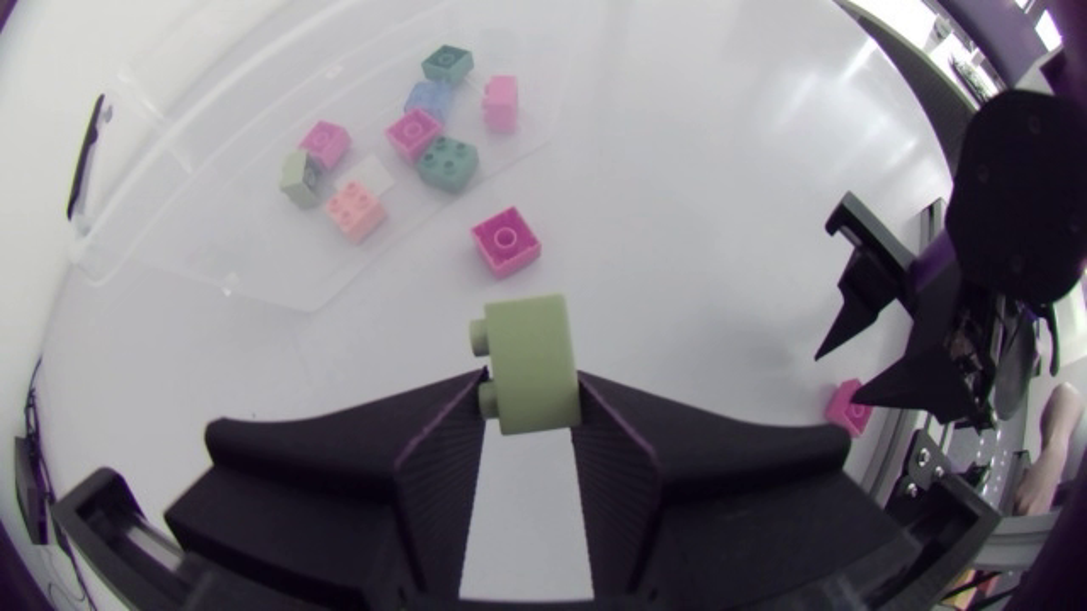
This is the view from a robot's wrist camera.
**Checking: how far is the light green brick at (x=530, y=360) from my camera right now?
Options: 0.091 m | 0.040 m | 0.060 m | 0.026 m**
0.091 m

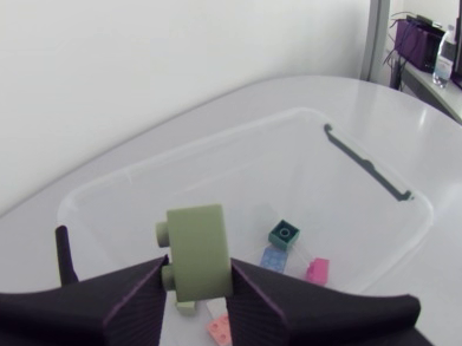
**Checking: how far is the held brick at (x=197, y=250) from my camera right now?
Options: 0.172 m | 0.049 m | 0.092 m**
0.092 m

